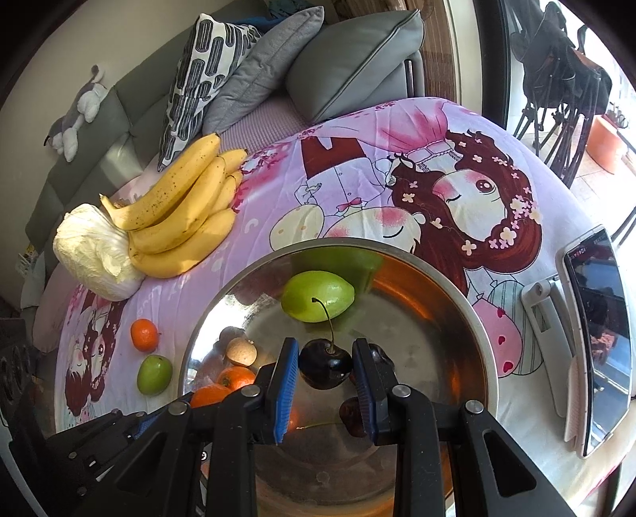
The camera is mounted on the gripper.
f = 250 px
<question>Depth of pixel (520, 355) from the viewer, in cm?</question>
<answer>Roughly 12.7 cm from the viewpoint.</answer>
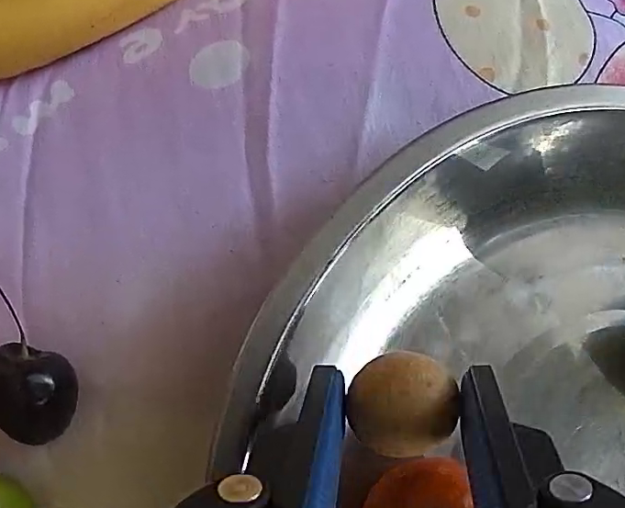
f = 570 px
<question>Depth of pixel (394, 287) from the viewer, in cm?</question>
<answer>Roughly 14.3 cm from the viewpoint.</answer>
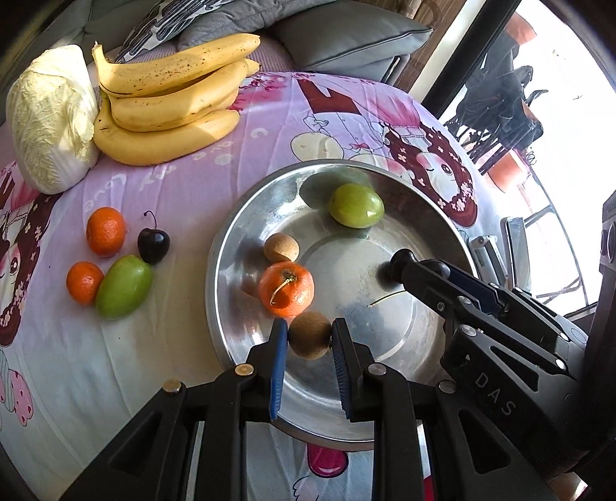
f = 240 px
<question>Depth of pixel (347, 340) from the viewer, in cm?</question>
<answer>Roughly 10.0 cm from the viewpoint.</answer>
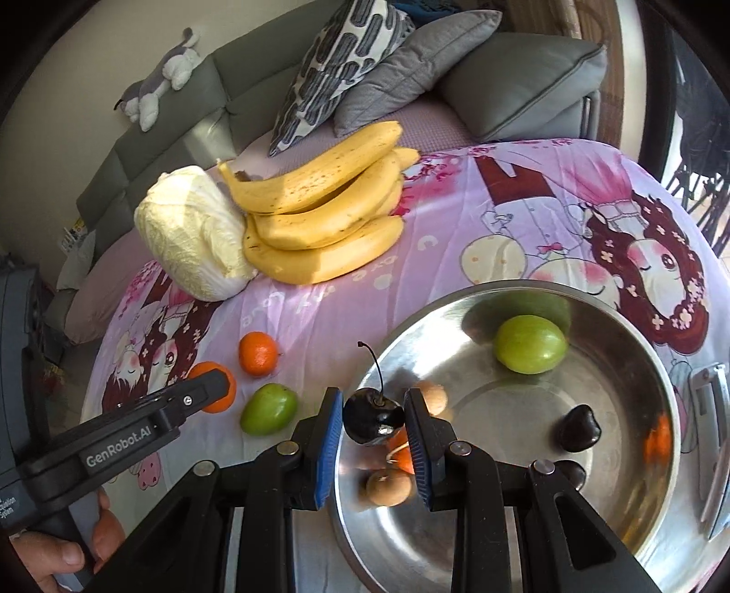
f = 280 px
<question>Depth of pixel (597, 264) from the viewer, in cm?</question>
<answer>Roughly 18.1 cm from the viewpoint.</answer>
